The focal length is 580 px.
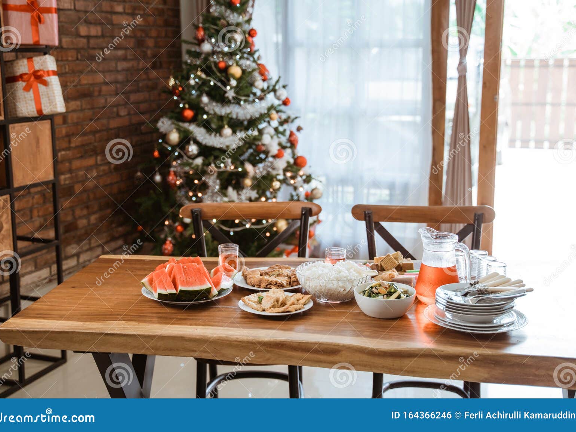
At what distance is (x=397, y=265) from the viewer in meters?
1.74

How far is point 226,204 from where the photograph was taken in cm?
226

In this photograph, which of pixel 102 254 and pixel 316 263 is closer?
pixel 316 263

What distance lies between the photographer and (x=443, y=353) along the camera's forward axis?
4.15 feet

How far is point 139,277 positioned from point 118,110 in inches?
94.3

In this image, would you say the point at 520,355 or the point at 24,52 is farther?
the point at 24,52

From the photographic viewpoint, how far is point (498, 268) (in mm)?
1562

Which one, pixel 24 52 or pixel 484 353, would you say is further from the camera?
pixel 24 52

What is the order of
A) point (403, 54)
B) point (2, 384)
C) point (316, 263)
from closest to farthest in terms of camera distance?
point (316, 263)
point (2, 384)
point (403, 54)

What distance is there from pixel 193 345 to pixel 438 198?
281cm

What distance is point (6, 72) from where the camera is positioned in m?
2.61

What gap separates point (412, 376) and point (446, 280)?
0.34 metres

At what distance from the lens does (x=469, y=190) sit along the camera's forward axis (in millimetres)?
3694

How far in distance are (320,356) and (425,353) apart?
231mm

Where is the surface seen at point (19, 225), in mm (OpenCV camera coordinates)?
(-1474, 51, 3198)

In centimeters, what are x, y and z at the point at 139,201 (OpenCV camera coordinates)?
(-95, -10, 371)

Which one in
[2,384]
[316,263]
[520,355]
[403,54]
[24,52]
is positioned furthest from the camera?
[403,54]

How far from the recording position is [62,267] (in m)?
3.33

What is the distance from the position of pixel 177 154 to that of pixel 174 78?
481 millimetres

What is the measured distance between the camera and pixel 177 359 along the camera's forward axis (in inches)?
114

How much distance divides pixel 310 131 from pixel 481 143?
1.18 metres

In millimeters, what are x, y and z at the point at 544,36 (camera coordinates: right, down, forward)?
(1528, -1072, 3466)
